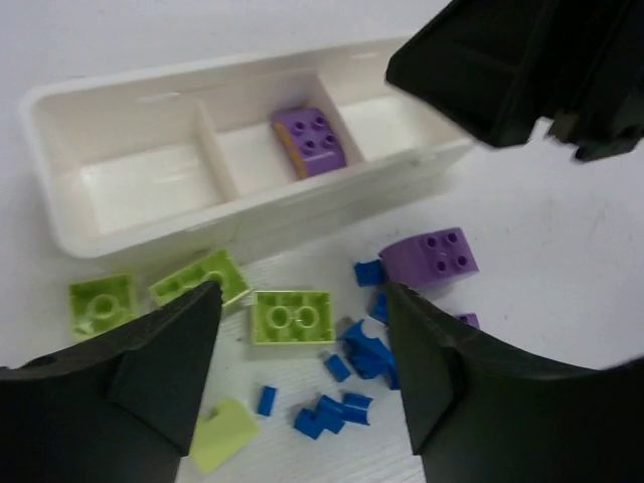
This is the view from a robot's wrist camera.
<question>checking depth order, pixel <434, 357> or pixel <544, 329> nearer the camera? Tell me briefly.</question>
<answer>Pretty sure it's pixel <434, 357>.</answer>
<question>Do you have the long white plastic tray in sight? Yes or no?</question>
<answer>yes</answer>
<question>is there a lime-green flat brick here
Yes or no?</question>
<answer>yes</answer>
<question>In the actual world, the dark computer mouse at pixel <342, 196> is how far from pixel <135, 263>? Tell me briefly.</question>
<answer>The camera can't see the dark computer mouse from here.</answer>
